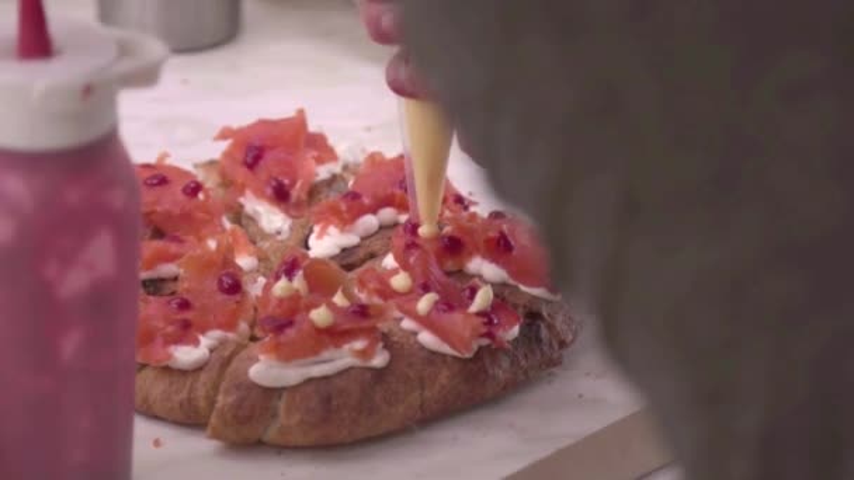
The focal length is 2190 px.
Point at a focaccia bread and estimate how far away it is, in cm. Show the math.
Location: (330, 298)
Opposite edges: (141, 272), (575, 327)
Span in the image = √((575 - 141)² + (327 - 272)²) = 437 px
Real span ≈ 23.8 cm
Distance = focal length × real span / span in the image = 2190 × 23.8 / 437 = 119.3 cm
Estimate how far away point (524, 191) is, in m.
0.622
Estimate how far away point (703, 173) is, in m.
0.621
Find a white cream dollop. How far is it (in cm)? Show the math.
Location: (313, 365)
Opposite edges: (249, 376), (388, 352)
Span in the image = √((388 - 249)² + (376 - 352)²) = 141 px
Real span ≈ 7.3 cm
Distance = focal length × real span / span in the image = 2190 × 7.3 / 141 = 113.4 cm
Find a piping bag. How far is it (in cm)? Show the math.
Location: (424, 160)
Opposite edges: (423, 100), (427, 237)
Span in the image = √((427 - 423)² + (237 - 100)²) = 137 px
Real span ≈ 7.7 cm
Distance = focal length × real span / span in the image = 2190 × 7.7 / 137 = 123.1 cm
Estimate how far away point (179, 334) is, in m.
1.160
